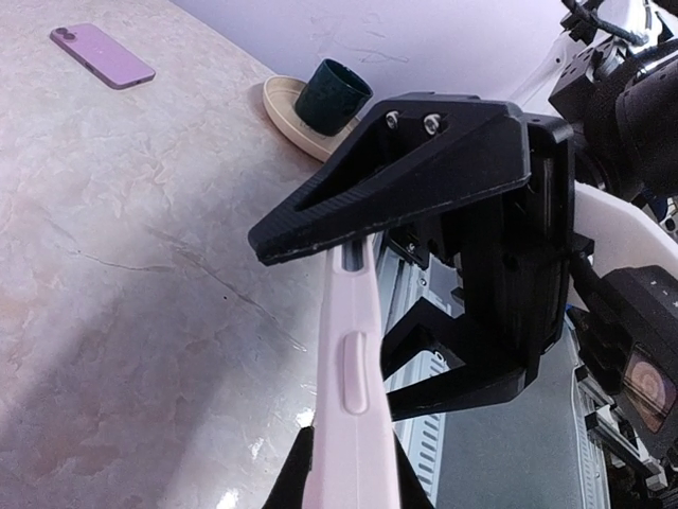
Can you tell how far the pale pink case at (350,425) is from the camera?
1) 5.9 centimeters
2) 3.1 centimeters
1
Checking: how far is the pale pink case at (350,425) from pixel (480,217)?
1) 57.1 centimeters
2) 31.7 centimeters
3) 9.8 centimeters
4) 17.6 centimeters
3
Which has the lower depth value, pixel (403,116) or pixel (626,346)?
1) pixel (626,346)
2) pixel (403,116)
1
Tell which is farther away: pixel (649,370) or pixel (157,235).
1) pixel (649,370)
2) pixel (157,235)
2
